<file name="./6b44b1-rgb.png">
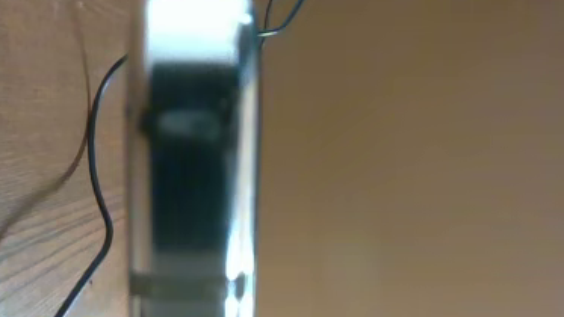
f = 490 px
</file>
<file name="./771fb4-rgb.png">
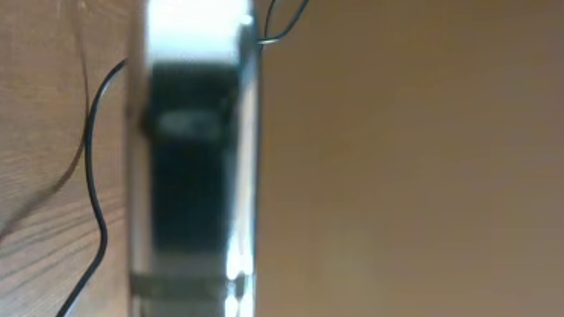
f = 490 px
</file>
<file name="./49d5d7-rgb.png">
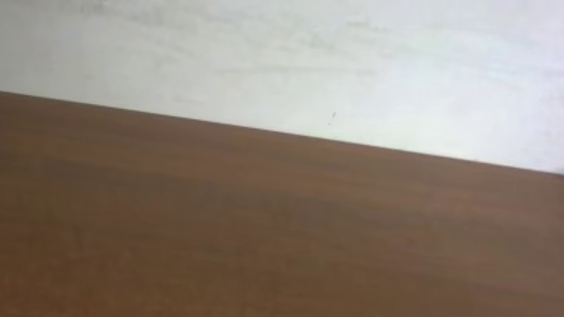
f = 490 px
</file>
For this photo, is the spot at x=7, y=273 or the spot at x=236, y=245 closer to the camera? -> the spot at x=7, y=273
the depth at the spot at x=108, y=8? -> roughly 55.8cm
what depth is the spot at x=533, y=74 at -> roughly 63.0cm
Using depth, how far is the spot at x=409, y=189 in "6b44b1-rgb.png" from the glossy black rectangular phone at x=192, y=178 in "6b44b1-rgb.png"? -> roughly 93.5cm
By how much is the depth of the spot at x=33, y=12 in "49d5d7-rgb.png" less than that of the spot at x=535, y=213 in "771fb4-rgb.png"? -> 37.5cm
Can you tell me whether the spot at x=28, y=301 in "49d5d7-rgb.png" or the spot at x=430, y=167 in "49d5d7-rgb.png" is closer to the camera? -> the spot at x=28, y=301 in "49d5d7-rgb.png"
